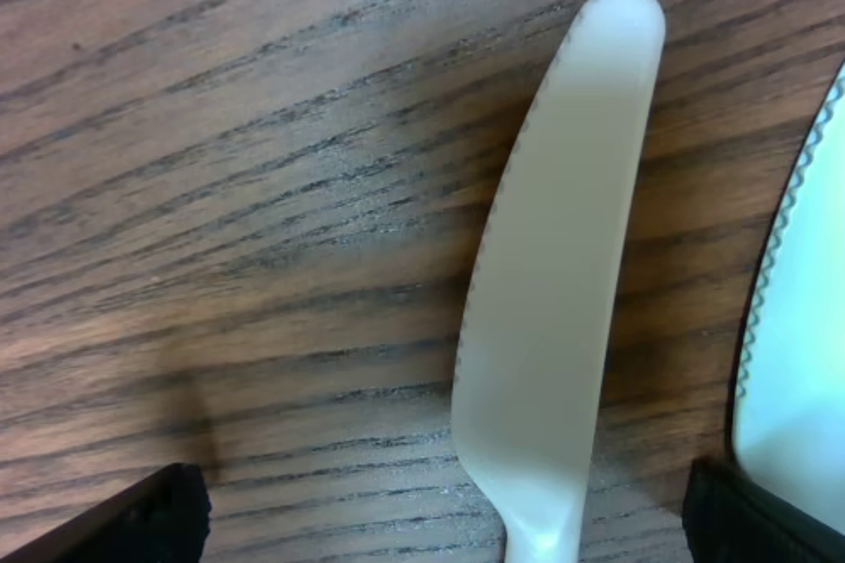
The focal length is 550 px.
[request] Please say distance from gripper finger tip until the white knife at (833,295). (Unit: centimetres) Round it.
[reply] Around 7 centimetres.
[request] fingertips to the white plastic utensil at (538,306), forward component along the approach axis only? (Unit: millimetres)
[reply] Around 6 millimetres.
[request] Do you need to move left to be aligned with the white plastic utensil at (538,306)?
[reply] No.
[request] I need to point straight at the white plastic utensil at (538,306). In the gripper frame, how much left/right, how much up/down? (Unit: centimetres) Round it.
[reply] Right 2 centimetres, up 3 centimetres.
